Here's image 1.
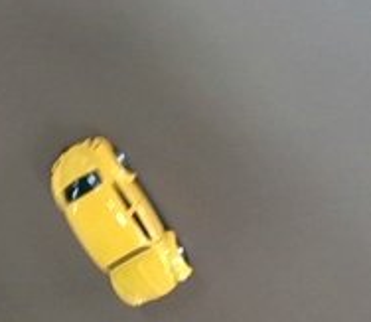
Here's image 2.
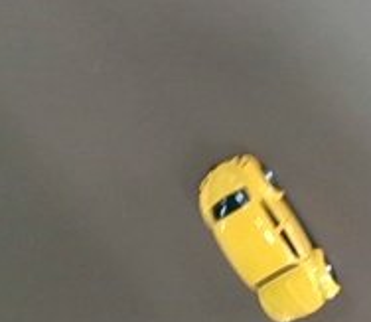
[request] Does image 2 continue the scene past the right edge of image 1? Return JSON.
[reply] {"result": "no"}
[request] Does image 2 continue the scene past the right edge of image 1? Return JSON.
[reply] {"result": "no"}
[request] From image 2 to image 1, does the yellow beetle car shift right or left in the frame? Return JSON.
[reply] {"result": "left"}
